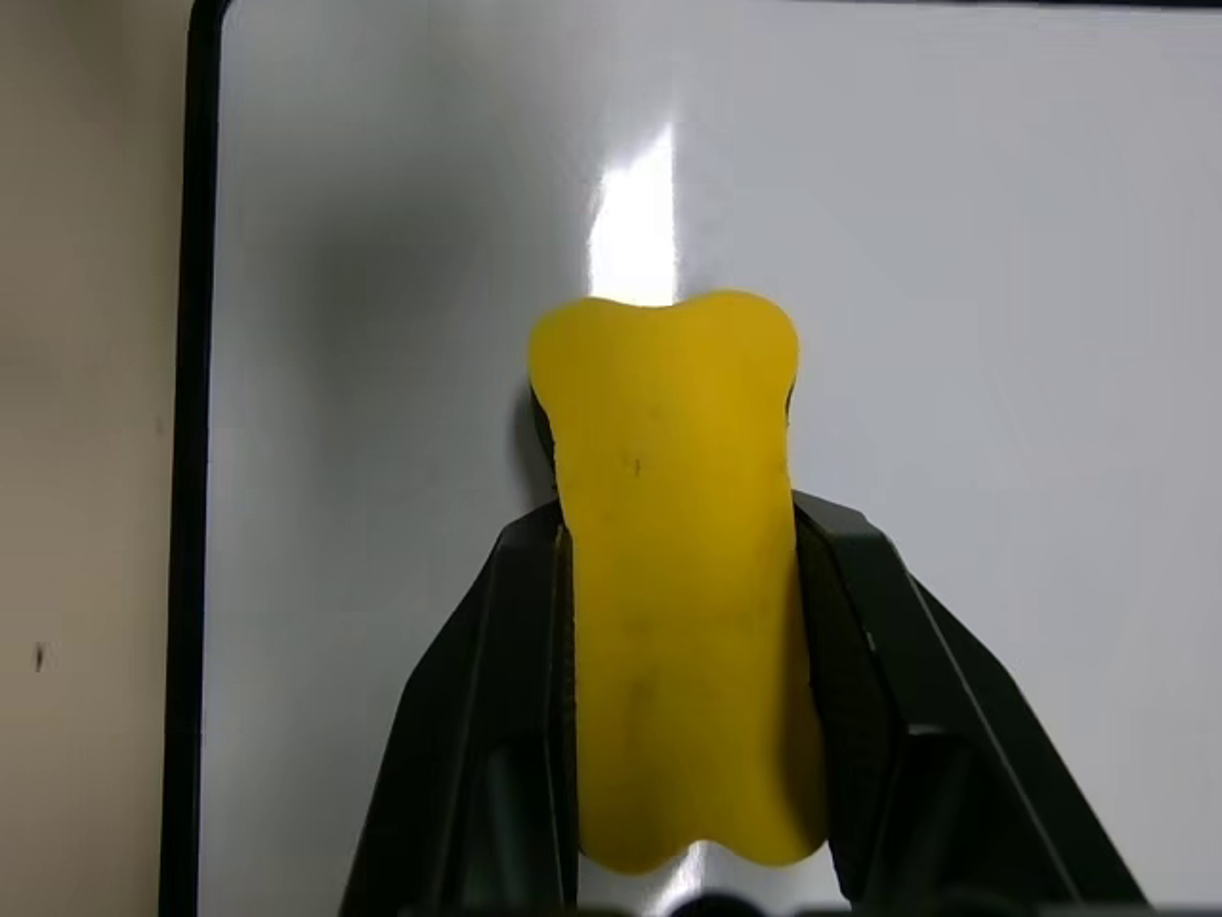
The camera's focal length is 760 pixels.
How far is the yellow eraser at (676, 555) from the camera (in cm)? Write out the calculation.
Actual size: about 6.1 cm
Edges: (660, 307), (696, 841)
Size in pixels = sqrt((696 - 660)^2 + (841 - 307)^2) = 535 px
Distance = focal length * actual size / size in pixels = 760 * 6.1 / 535 = 8.7 cm
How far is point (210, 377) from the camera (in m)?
0.111
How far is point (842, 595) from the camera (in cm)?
7.5
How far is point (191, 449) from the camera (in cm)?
11.1
